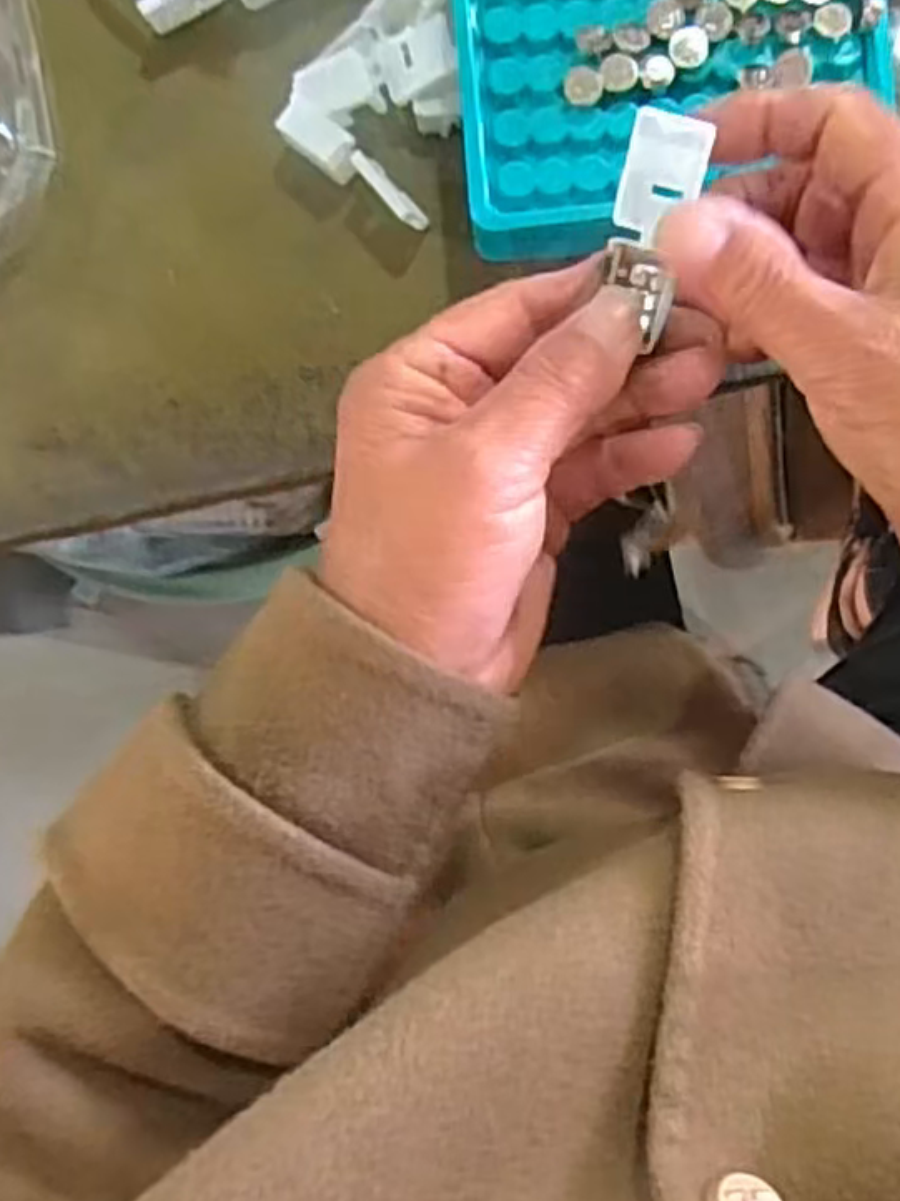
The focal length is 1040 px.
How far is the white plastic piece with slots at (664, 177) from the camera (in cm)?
25.0
